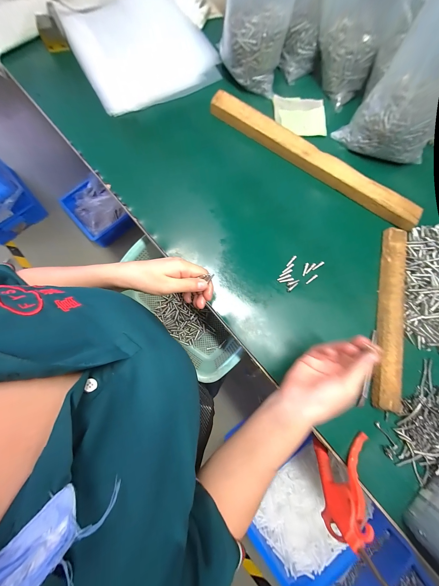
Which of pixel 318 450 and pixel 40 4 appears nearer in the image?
pixel 318 450

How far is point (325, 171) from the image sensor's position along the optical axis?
39.2 cm

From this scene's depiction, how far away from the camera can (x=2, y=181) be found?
33.79 inches

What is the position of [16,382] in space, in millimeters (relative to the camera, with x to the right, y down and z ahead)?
(-145, 64, 150)

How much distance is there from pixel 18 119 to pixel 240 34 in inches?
65.73

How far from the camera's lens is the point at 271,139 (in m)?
0.399

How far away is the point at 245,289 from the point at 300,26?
1.668 ft

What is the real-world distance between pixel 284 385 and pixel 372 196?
1.217 feet

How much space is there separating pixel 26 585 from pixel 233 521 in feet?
0.765

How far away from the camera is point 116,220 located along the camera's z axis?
1.040m

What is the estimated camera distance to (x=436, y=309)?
0.332m

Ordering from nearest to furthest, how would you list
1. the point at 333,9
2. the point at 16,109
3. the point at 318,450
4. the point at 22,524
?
the point at 22,524
the point at 318,450
the point at 333,9
the point at 16,109

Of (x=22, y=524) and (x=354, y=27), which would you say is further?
(x=354, y=27)

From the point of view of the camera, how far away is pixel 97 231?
1.001 meters

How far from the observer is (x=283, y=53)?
0.427 metres

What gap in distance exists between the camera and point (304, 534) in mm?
557

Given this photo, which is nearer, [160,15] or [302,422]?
[302,422]

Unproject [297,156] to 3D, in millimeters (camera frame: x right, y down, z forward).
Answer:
(150, -261, 400)

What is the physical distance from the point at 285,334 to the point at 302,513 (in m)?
0.576

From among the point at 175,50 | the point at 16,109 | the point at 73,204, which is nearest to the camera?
the point at 175,50

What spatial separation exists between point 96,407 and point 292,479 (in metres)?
0.675

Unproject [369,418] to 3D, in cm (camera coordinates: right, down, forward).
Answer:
(23.2, 19.4, 32.5)

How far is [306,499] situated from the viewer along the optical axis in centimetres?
57.4
